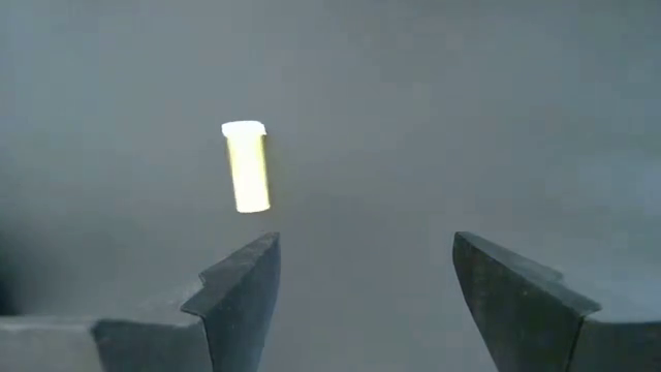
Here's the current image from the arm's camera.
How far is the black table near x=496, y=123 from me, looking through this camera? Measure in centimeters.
Maybe 26.7 cm.
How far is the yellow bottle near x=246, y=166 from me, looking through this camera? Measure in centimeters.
Maybe 23.7 cm.
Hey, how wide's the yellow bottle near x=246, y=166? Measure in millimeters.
Around 25 mm across.
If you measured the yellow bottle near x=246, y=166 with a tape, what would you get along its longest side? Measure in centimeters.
It comes to about 6.4 cm.
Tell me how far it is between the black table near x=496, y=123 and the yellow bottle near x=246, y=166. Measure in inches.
Straight line: 7.8 in.
